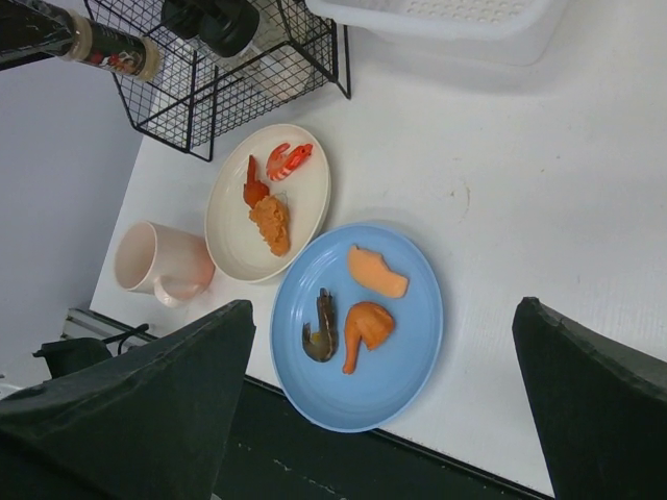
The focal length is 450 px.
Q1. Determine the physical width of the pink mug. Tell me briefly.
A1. About 4.7 inches.

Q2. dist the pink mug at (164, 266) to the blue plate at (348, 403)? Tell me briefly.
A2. It comes to 10.6 inches.

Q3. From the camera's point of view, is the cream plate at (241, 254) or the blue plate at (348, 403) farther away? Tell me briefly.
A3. It's the cream plate.

